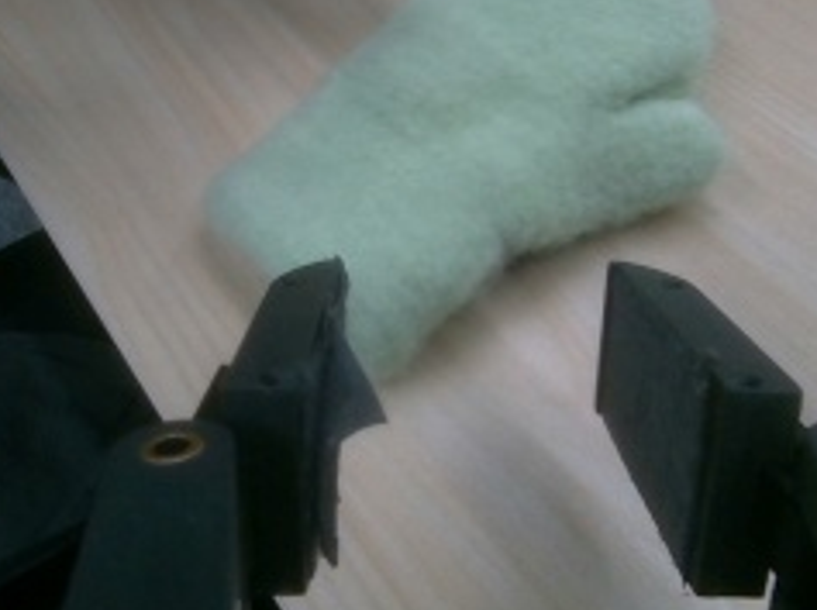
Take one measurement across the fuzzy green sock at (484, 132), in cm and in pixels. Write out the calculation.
Real size: about 6.0 cm
Endpoints: (381, 29), (583, 231)
Apparent size = sqrt((583 - 381)^2 + (231 - 29)^2) = 286 px
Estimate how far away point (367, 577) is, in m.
0.124
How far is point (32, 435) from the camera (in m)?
0.256
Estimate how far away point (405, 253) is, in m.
0.135
